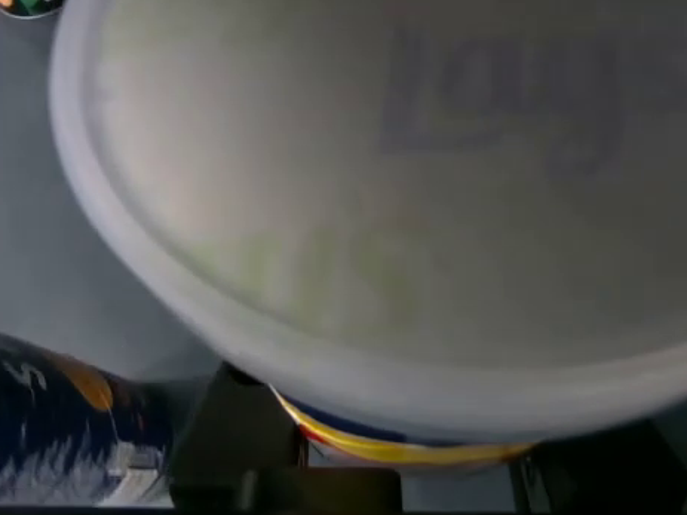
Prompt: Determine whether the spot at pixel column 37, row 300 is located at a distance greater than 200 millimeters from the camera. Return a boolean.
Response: True

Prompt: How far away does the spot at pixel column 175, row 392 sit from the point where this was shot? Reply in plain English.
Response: The estimated depth of the spot at pixel column 175, row 392 from the camera is 266 millimeters.

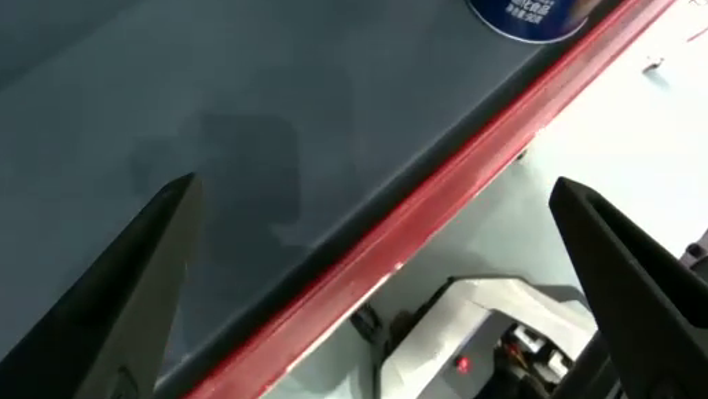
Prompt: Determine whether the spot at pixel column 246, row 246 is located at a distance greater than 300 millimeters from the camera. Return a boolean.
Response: False

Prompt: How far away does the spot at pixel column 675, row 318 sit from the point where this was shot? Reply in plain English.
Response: The estimated depth of the spot at pixel column 675, row 318 from the camera is 83 millimeters.

